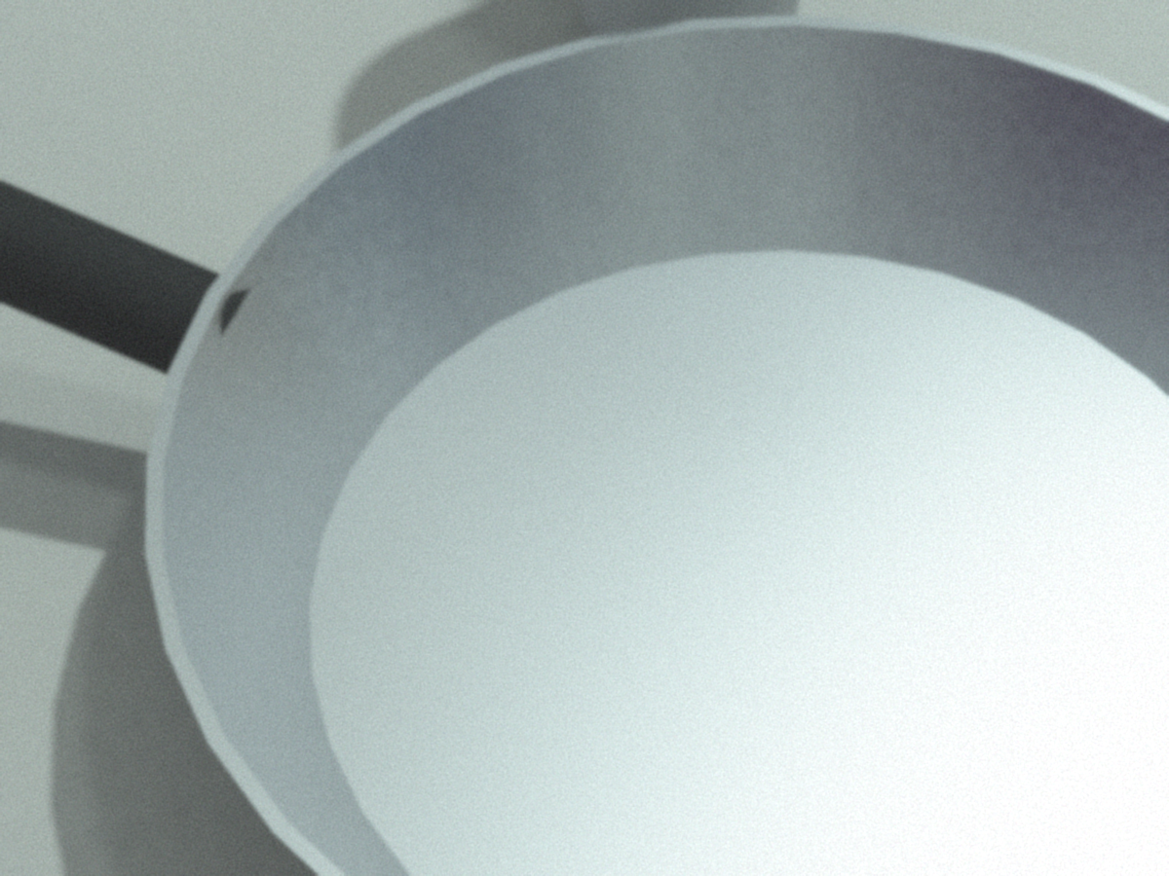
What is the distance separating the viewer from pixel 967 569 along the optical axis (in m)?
0.59

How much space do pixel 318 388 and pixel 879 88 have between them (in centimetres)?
13.1

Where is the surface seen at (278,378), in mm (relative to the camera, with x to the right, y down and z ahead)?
(-58, -11, 591)

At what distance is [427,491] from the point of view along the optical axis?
60.4 cm

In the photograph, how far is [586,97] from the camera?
0.63 meters

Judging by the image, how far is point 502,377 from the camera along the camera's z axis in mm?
623

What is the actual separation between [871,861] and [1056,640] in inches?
2.43

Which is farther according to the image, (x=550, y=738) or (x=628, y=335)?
(x=628, y=335)

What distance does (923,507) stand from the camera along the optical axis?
604 mm

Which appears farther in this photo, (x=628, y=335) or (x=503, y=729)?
(x=628, y=335)

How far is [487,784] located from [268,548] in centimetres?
6.1

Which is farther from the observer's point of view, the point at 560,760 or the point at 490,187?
the point at 490,187

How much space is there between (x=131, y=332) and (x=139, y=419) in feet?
0.14

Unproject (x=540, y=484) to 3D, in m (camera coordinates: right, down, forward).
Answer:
(-0.009, 0.009, 0.606)

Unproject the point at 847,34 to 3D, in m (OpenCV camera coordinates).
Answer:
(0.053, -0.082, 0.630)

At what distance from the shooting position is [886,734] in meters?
0.57

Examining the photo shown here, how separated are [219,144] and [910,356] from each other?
0.514 feet

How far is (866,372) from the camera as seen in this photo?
2.052ft

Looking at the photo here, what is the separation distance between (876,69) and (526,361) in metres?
0.09

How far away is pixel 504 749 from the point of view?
1.856 feet

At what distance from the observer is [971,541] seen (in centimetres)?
59.8
